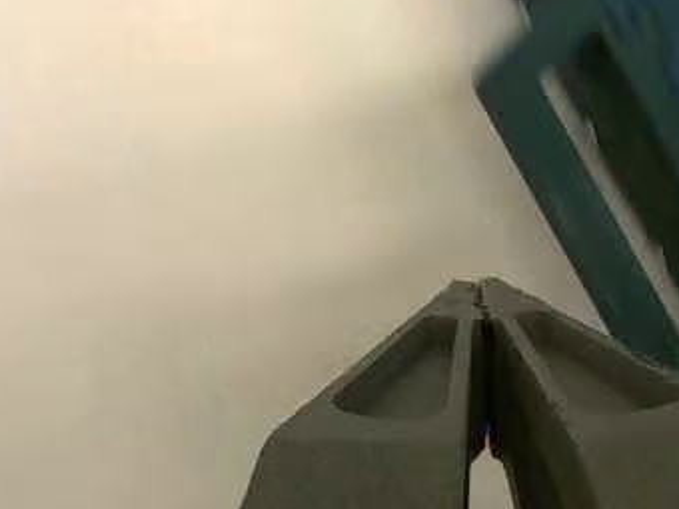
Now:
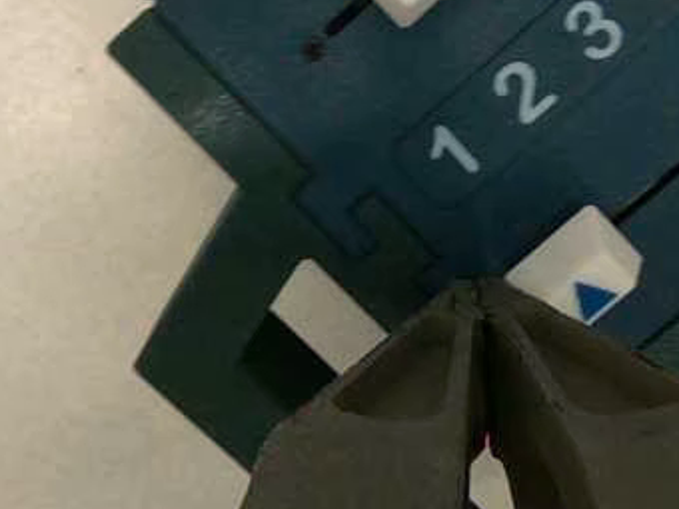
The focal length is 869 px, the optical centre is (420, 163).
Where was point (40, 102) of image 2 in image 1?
[359, 6]
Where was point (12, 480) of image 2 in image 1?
[237, 282]
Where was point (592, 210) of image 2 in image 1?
out of view
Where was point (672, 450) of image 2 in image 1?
on the gripper
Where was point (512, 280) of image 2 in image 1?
out of view
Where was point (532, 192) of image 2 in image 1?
out of view
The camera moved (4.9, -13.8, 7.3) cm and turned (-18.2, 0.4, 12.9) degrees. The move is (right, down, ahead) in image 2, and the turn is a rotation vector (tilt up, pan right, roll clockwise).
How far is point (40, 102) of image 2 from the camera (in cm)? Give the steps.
Match in image 1: (359, 6)
Lens distortion: small
With the camera's turn undone = (359, 6) rotated by (18.2, -0.4, -12.9) degrees = (275, -284)
Disparity in y = -284 - 102 = -386 px
Pixels from centre = -284 - 163 = -447 px
Depth = (focal length · move down - pixels from centre · move ahead) / disparity = (869 · (-13.8) - (-447) · 7.3) / (-386) = (-11992.2 - (-3263.1)) / (-386) = -8729.1 / (-386) = 22.6 cm
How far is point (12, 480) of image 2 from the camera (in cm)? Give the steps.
Match in image 1: (237, 282)
Lens distortion: small
With the camera's turn undone = (237, 282) rotated by (18.2, -0.4, -12.9) degrees = (231, 45)
Disparity in y = 45 - 480 = -435 px
Pixels from centre = 45 - 163 = -118 px
Depth = (focal length · move down - pixels from centre · move ahead) / disparity = (869 · (-13.8) - (-118) · 7.3) / (-435) = (-11992.2 - (-861.4)) / (-435) = -11130.8 / (-435) = 25.6 cm
